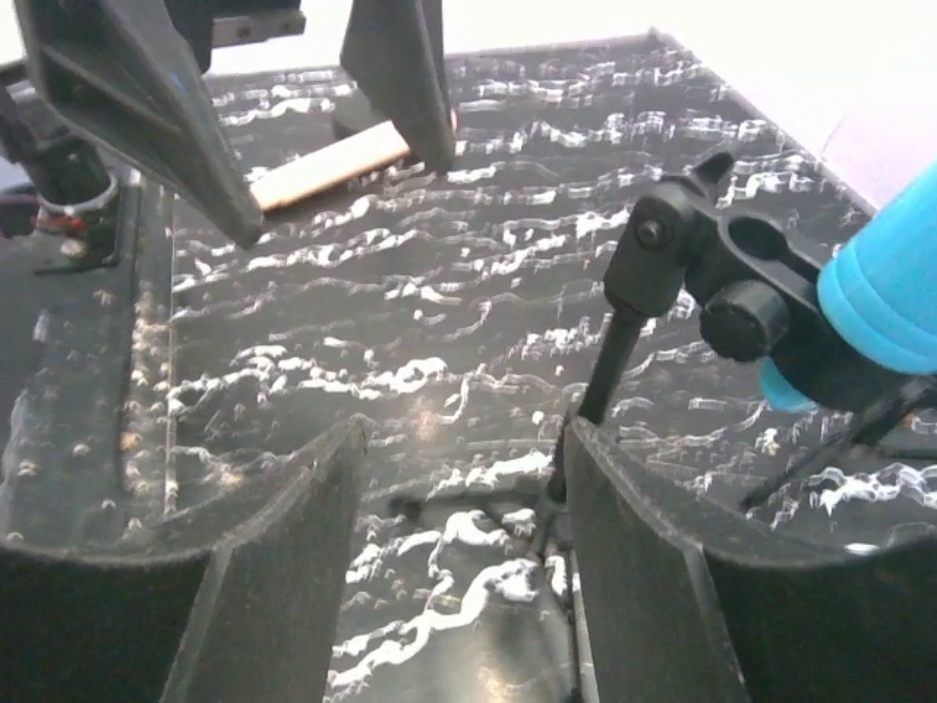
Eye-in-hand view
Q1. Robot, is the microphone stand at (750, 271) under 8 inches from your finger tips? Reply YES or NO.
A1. YES

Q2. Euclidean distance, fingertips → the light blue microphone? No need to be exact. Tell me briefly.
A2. Measured at the fingertips, my distance to the light blue microphone is 4 inches.

